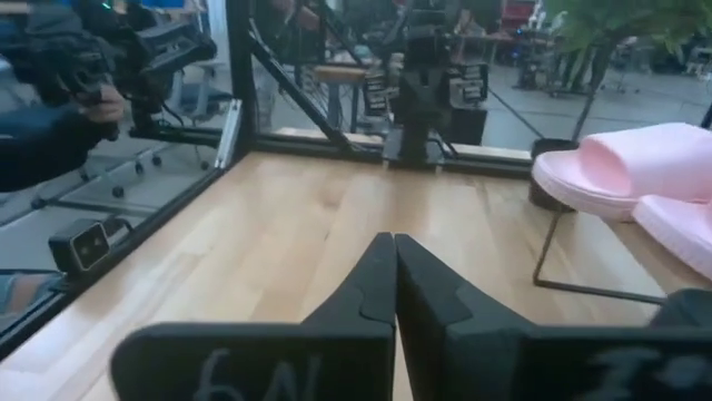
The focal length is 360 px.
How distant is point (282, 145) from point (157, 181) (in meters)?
1.988

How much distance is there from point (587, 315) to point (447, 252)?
0.169 metres

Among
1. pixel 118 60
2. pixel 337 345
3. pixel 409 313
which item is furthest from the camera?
pixel 118 60

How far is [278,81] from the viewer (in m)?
0.715

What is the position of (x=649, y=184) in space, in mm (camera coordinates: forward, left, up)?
(267, -222, 11)

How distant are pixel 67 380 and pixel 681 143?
20.48 inches

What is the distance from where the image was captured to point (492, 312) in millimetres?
63

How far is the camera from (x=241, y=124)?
2.443ft

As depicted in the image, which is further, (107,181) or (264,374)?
(107,181)

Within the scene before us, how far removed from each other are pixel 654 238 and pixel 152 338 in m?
0.329

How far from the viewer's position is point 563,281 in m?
0.442

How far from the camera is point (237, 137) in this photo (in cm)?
74.9

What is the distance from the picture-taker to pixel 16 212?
1.942m

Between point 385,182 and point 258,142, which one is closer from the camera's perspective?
point 385,182

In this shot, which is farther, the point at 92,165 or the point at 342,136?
the point at 92,165

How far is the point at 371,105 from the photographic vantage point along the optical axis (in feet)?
1.884

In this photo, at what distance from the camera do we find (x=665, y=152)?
0.892ft

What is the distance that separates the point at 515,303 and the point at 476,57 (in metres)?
0.346

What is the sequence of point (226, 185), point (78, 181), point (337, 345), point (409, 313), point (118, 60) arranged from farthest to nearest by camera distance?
point (78, 181), point (118, 60), point (226, 185), point (409, 313), point (337, 345)

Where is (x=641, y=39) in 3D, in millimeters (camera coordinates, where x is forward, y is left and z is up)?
(456, -368, 203)

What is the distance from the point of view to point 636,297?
42.2cm

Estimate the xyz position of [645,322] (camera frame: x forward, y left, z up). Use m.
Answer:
(0.386, -0.317, -0.133)

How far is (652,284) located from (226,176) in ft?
2.166
